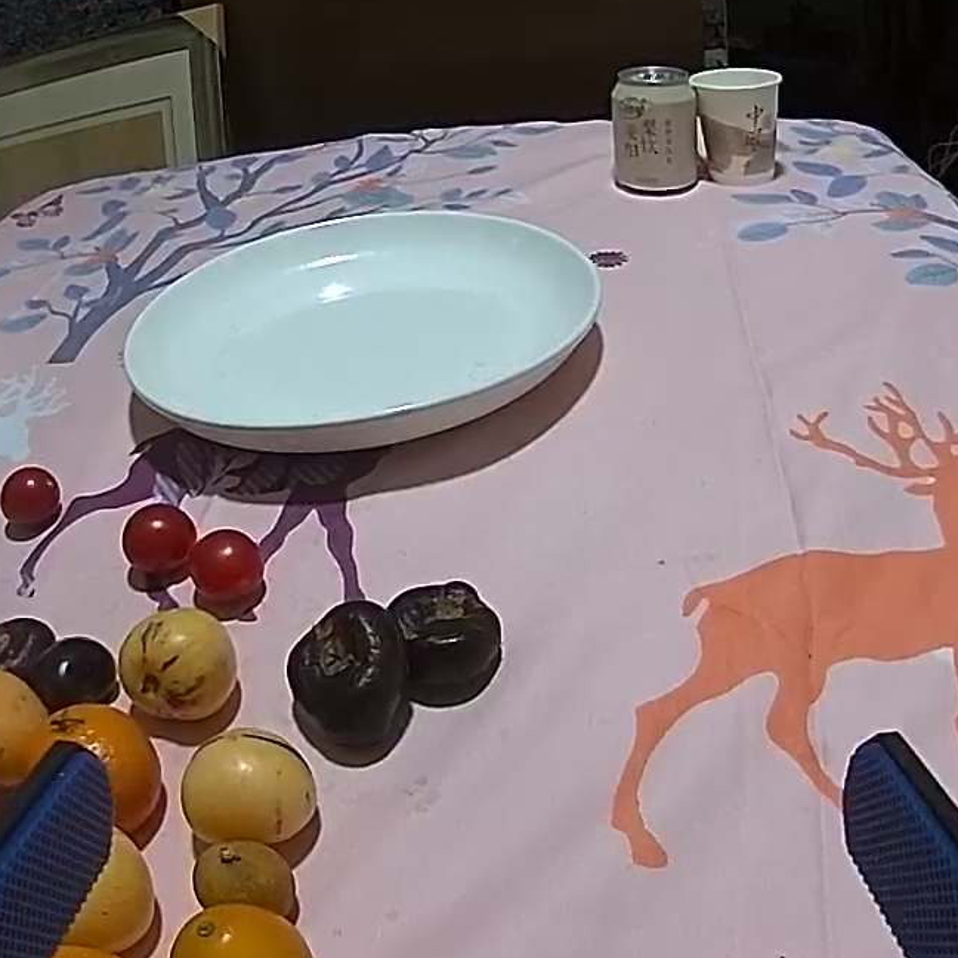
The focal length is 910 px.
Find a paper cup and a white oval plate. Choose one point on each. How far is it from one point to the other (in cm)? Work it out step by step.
Paper cup: pixel (736, 99), depth ≈ 62.0 cm
White oval plate: pixel (358, 333), depth ≈ 50.9 cm
Gap across the image ≈ 33.0 cm
Depth gap = 62.0 - 50.9 = 11.1 cm
Straight-line distance = √(gap across the image² + depth gap²) = √(33.0² + 11.1²) = 34.8 cm
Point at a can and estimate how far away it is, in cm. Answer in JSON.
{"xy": [654, 113], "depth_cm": 62.4}
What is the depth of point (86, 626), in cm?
34.7
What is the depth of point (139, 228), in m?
0.706
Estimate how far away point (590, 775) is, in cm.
27.0
